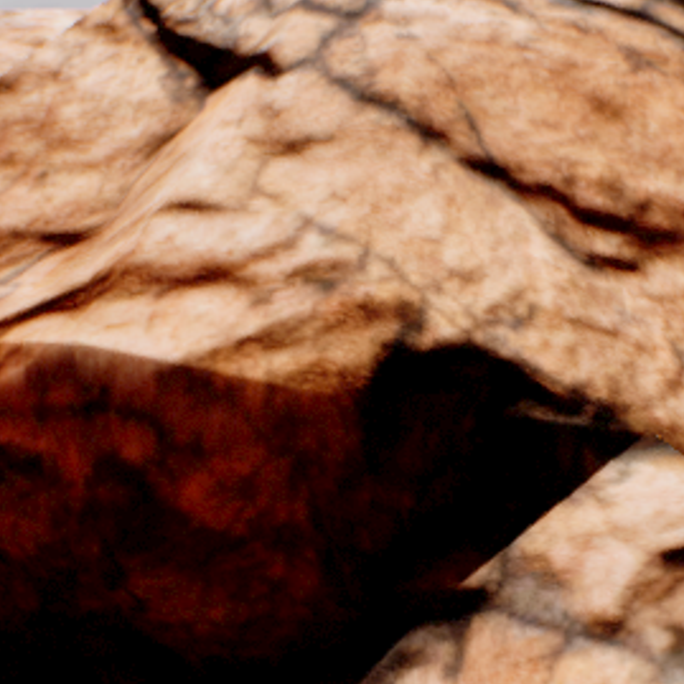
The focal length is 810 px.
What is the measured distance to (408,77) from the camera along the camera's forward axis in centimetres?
580

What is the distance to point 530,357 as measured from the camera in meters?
4.34

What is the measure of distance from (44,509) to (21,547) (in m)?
0.32

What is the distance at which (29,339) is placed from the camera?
14.1 ft

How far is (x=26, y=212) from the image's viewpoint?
5869 mm

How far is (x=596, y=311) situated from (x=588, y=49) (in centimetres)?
263

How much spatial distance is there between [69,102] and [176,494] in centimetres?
371

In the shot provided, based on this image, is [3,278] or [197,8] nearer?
[3,278]

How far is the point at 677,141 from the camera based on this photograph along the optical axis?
19.9 ft

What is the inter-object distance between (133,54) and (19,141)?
1.21m

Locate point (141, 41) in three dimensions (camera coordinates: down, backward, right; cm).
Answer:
(-220, -700, -150)

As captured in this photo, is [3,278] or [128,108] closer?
[3,278]

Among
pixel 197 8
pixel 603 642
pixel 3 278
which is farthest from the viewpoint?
pixel 197 8

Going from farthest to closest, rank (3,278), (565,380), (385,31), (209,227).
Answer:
(385,31) > (3,278) > (209,227) > (565,380)

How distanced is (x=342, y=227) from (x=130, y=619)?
8.01 ft

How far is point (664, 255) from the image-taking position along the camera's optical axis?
5.43 m

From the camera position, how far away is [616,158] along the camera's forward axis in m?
5.82

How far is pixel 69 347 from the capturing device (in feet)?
13.7

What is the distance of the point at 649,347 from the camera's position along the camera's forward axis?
471 cm

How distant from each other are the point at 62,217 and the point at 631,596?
4.40 meters

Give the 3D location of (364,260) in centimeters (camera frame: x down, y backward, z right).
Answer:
(-39, -450, 14)

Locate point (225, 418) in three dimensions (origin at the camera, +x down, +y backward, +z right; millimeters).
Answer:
(389, -3917, -544)

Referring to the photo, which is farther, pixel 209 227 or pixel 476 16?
pixel 476 16
